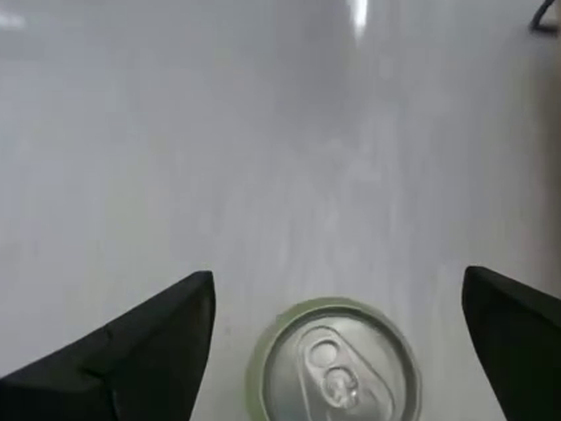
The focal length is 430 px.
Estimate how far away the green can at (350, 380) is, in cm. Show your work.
Actual span ≈ 6.3 cm
Edges: (247, 380), (420, 380)
Apparent span = 420 − 247 = 173 px
Distance = focal length × actual span ÷ apparent span = 430 × 6.3 ÷ 173 = 15.7 cm
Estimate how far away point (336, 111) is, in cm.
34.2
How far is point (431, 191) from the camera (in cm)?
31.9
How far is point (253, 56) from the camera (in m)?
0.359
